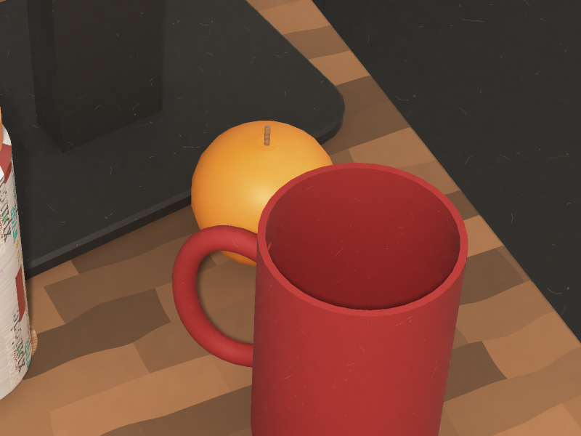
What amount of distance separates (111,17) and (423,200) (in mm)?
191

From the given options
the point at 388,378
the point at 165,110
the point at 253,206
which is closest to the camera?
the point at 388,378

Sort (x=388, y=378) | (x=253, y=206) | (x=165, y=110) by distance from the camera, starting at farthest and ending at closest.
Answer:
(x=165, y=110), (x=253, y=206), (x=388, y=378)

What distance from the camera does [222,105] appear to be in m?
0.87

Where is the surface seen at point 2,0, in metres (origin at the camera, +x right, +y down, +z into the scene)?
(-0.150, -0.114, 0.939)

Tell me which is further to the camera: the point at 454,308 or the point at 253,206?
the point at 253,206

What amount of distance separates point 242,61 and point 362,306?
18.8 cm

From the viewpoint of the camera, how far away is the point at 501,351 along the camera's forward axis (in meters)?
0.79

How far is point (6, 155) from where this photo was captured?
2.227 ft

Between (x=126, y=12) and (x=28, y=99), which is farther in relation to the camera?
(x=28, y=99)

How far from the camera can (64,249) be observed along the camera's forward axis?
0.81 meters

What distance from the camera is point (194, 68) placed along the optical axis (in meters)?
0.89

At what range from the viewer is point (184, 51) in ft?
2.95

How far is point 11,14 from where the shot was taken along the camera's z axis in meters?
0.92

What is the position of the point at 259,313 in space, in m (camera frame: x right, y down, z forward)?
(-0.012, 0.037, 0.689)

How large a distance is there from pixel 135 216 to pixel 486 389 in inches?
7.02

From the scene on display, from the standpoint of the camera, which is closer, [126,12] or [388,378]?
[388,378]

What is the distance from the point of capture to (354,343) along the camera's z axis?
0.66m

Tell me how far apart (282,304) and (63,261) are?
0.578 feet

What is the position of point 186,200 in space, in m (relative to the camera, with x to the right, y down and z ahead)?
(-0.048, -0.008, 0.833)

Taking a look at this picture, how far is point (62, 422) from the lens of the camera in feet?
2.46

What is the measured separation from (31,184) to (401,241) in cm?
19.9

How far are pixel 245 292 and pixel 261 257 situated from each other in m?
0.14
